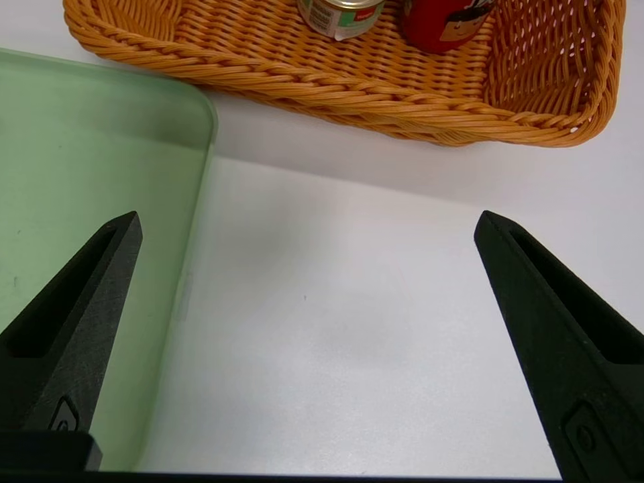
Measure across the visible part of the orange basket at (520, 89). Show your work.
True span ≈ 23.6 cm
Edge pixels: (164, 73), (618, 73)
Apparent span = 618 - 164 = 454 px
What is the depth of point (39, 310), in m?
0.082
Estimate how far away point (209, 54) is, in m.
0.221
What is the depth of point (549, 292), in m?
0.081
